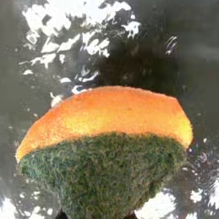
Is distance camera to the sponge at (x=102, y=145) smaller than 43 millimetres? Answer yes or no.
no
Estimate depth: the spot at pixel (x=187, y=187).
around 17.0 centimetres
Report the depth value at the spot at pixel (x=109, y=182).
around 7.5 centimetres
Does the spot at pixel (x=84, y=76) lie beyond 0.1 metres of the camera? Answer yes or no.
yes
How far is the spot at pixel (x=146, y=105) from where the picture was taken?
around 8.8 centimetres
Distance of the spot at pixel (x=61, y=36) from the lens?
around 14.3 centimetres
